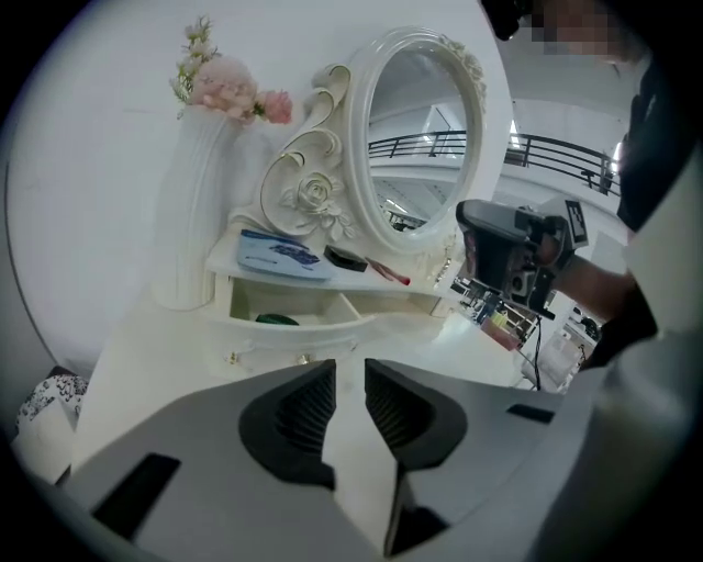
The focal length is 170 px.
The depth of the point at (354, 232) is 0.343 meters.
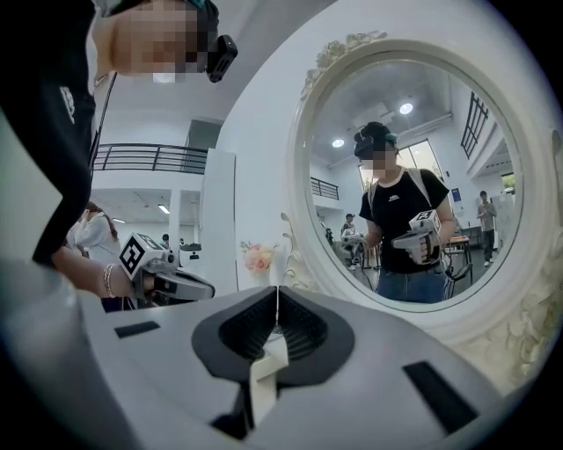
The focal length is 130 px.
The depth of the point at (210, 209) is 0.967 meters.
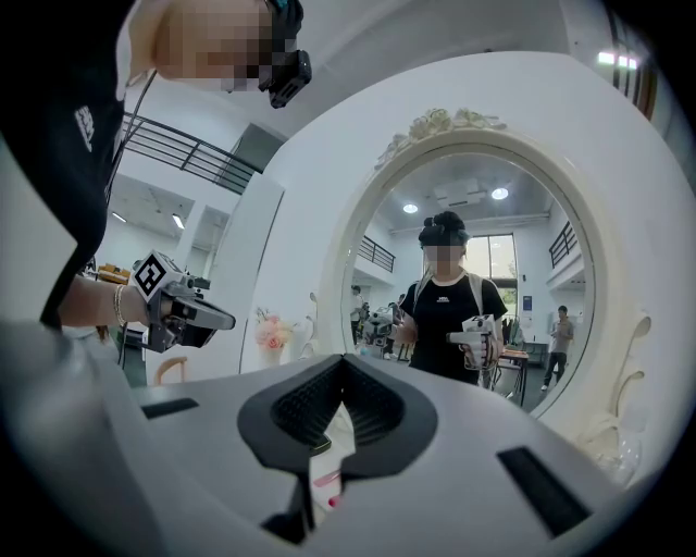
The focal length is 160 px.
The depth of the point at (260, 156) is 3.180 meters.
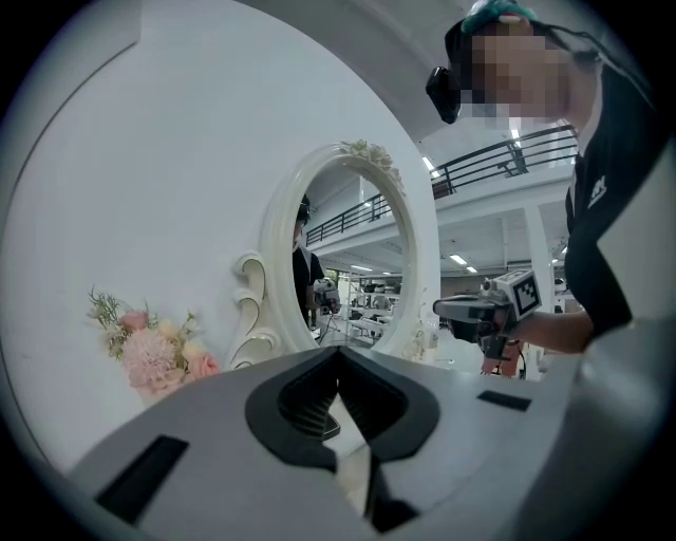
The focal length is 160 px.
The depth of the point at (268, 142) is 0.270 meters.
